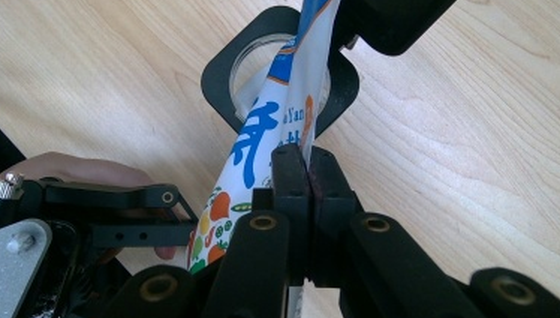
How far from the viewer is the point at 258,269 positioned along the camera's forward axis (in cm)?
6.0

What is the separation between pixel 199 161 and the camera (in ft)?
0.866

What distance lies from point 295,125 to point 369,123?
0.502 ft

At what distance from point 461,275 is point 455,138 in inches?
4.24

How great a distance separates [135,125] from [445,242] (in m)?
0.267

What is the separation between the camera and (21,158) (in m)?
0.274

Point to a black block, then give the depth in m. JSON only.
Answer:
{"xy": [397, 9], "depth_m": 0.143}

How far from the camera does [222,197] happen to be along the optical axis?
0.433 feet

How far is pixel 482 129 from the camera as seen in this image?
26.2cm

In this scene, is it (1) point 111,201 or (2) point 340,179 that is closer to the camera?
(2) point 340,179

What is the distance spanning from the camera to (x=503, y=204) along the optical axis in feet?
0.850

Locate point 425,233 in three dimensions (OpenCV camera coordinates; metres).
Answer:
(0.116, 0.059, 0.259)

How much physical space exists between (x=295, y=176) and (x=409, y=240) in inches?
1.33

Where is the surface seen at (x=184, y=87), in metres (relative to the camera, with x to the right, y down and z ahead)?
(-0.078, -0.059, 0.267)

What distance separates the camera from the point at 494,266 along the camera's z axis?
25.7 cm

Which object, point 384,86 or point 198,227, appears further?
point 384,86

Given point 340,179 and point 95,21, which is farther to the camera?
point 95,21

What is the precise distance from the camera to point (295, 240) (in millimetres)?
83
